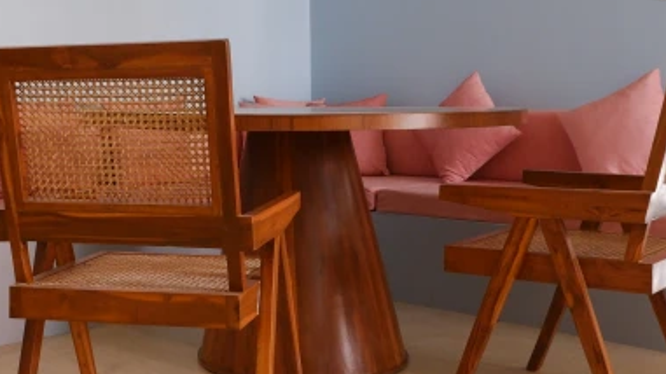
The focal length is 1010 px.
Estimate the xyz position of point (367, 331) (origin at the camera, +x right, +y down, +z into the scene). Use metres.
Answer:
(0.10, 0.41, 2.95)

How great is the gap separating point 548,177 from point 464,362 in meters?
0.72

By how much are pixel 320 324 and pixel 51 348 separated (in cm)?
100

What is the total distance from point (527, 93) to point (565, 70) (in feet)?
0.69

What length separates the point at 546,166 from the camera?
4.21 m

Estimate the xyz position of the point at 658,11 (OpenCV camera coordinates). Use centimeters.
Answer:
(130, -71, 423)

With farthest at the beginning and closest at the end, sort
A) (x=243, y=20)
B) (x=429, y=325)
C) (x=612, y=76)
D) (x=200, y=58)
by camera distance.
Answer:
1. (x=243, y=20)
2. (x=612, y=76)
3. (x=429, y=325)
4. (x=200, y=58)

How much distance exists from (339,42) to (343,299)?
2.74 meters

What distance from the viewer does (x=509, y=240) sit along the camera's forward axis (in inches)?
99.3

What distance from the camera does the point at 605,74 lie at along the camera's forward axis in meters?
4.41

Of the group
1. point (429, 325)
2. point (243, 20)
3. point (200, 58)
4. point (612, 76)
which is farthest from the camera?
point (243, 20)

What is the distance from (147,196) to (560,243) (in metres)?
1.01

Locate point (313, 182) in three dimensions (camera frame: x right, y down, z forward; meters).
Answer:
(-0.06, -0.01, 2.88)

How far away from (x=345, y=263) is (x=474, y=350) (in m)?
0.47

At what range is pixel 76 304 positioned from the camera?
6.64ft

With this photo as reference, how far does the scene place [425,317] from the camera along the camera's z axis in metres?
3.84

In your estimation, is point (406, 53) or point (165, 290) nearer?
point (165, 290)

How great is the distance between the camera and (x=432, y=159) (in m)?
4.49

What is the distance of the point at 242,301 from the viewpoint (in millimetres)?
1982

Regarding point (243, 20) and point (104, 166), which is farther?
point (243, 20)

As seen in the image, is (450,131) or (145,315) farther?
(450,131)

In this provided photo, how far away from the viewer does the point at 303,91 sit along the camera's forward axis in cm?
555

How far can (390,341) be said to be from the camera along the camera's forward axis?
3.02 metres
